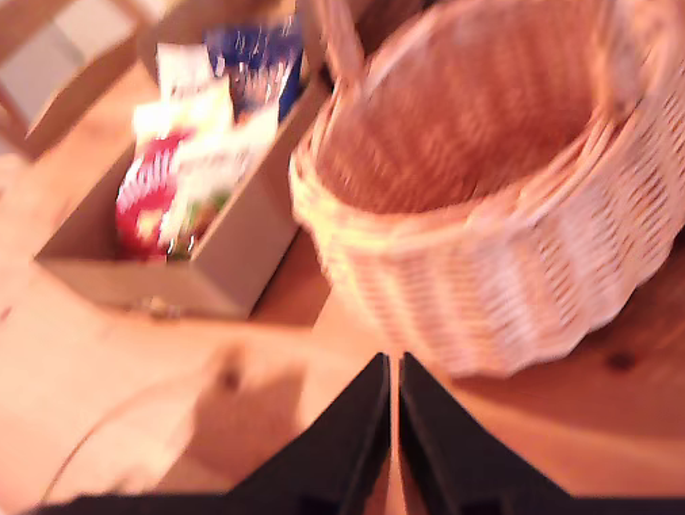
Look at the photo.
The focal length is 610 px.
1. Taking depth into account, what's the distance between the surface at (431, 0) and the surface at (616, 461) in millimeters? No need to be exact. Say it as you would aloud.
five hundred twenty-one millimetres
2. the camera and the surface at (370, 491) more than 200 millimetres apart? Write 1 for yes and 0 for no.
0
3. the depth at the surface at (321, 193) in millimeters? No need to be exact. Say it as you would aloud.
three hundred one millimetres
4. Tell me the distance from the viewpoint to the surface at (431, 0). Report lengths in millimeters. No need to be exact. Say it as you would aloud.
six hundred forty-three millimetres
